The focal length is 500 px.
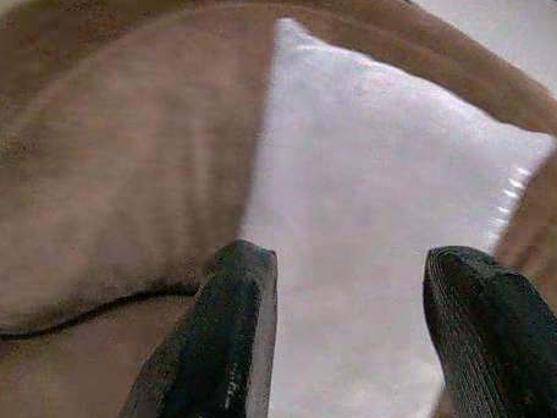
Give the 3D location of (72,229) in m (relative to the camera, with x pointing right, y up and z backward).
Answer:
(-0.164, -0.017, -0.409)

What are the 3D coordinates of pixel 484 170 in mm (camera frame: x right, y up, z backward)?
(173, 32, -406)

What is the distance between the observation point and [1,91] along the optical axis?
35.9cm

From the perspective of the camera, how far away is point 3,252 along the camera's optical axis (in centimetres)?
38.3

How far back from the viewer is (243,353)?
0.212ft

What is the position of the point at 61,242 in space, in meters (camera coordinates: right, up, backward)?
(-0.173, -0.027, -0.409)

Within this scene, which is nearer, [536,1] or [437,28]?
[437,28]

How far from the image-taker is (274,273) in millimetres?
89

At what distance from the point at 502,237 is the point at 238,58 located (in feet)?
1.04

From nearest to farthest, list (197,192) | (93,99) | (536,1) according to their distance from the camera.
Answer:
(93,99)
(197,192)
(536,1)

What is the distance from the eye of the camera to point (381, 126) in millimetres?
400

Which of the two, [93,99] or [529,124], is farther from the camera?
[529,124]

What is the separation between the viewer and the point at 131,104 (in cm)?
39.9

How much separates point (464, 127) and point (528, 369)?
0.38 metres

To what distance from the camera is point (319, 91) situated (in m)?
0.40

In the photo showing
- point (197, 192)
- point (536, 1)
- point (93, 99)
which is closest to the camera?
point (93, 99)

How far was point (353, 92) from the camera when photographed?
39.8 cm

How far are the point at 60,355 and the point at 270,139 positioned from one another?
0.30 m

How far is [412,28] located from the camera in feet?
1.61

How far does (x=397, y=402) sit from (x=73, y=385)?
30.1cm

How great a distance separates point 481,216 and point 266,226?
183 mm

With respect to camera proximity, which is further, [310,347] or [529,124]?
[529,124]

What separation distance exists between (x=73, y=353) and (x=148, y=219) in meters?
0.16
